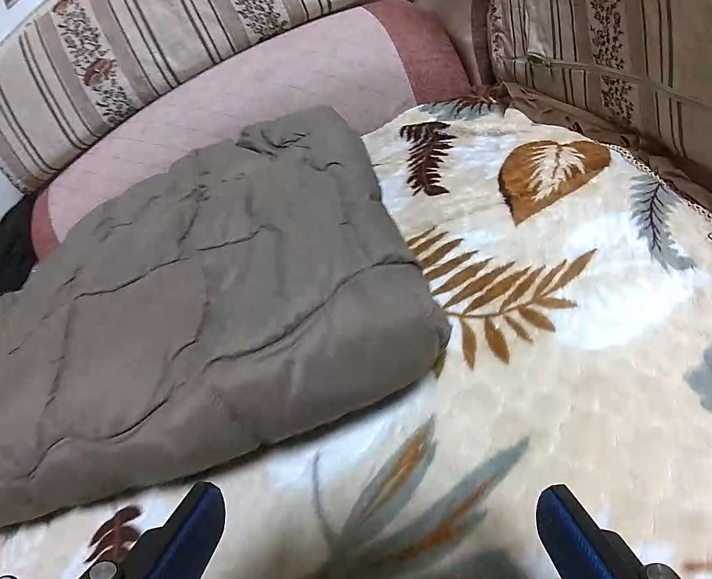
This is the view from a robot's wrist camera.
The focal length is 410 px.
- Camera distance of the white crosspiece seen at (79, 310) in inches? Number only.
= no white crosspiece in view
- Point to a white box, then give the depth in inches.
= white box not found
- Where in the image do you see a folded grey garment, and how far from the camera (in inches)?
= (203, 313), 7.7 inches
